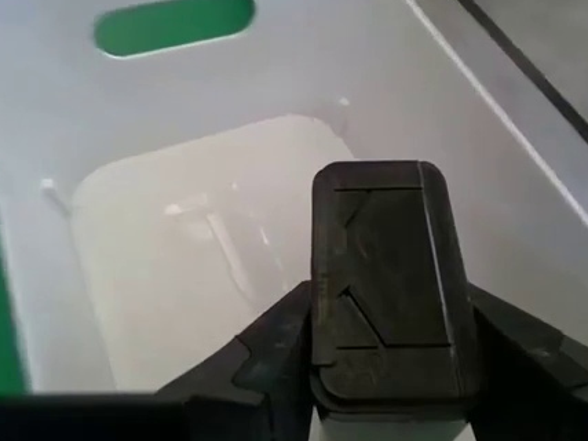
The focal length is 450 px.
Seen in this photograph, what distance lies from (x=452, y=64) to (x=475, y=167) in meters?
0.034

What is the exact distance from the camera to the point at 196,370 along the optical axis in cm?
6.5

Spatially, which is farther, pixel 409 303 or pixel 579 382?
pixel 409 303

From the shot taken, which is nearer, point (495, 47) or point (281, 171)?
point (281, 171)

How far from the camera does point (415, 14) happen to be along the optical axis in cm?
14.9

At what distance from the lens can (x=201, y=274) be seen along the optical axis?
0.181m

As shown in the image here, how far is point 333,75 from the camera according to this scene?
0.197m

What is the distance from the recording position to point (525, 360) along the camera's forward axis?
6.5cm

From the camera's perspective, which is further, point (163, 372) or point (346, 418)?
point (163, 372)

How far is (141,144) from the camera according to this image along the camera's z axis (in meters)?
0.201

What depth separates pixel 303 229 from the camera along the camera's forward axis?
194mm

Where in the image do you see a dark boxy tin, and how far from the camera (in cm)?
(386, 280), 8.4 cm

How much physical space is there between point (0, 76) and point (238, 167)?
3.66 inches

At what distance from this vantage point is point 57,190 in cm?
18.3

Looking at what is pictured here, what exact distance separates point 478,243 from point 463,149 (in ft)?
0.109

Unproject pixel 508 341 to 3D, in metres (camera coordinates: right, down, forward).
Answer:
(0.036, 0.020, 0.071)

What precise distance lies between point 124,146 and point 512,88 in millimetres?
1742

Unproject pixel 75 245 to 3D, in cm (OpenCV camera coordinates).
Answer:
(-8.4, 1.0, 18.1)
